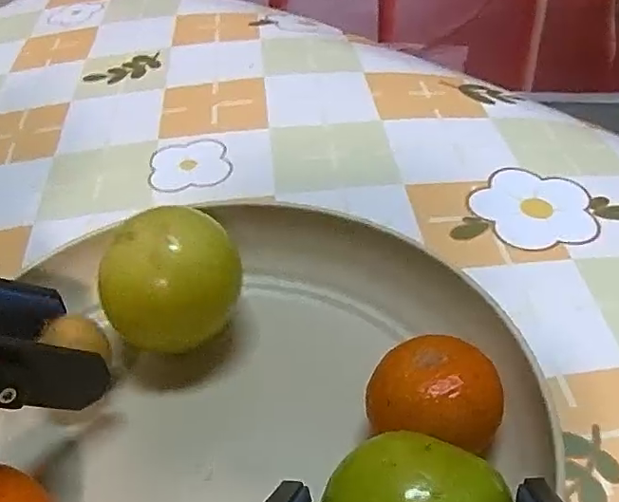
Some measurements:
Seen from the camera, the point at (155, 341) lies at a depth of 215 millimeters.
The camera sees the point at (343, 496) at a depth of 151 millimeters.
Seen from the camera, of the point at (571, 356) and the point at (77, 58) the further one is the point at (77, 58).
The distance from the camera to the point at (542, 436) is 177 millimeters.
